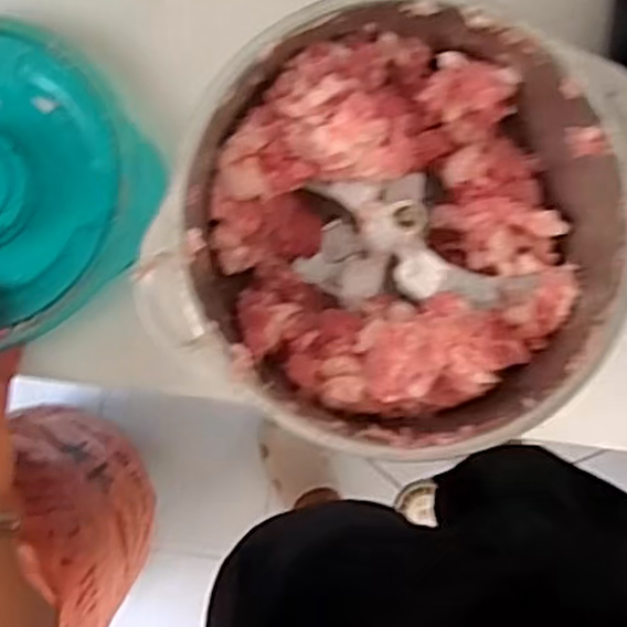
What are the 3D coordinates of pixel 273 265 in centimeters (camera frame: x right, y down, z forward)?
(-2.6, -3.0, 46.4)

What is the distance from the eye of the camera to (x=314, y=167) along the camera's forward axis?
0.393 m

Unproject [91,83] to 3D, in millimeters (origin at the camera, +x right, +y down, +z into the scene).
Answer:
(-139, -144, 461)

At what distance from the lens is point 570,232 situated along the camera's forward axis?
42.0 cm

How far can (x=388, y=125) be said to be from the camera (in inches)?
15.02

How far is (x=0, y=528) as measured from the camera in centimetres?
42.6

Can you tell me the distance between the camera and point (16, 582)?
405 millimetres

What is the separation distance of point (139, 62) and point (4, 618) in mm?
454

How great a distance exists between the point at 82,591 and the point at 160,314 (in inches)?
23.11

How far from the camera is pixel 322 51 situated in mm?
381

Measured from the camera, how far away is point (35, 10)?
1.991 ft

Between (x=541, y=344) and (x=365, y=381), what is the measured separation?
0.315ft

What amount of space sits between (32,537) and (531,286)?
60.6 cm

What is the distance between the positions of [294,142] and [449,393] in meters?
0.146

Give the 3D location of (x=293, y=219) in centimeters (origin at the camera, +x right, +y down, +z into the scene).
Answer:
(-1.3, -5.6, 45.0)

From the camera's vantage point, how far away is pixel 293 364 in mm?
419

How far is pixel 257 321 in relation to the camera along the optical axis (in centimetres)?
42.0
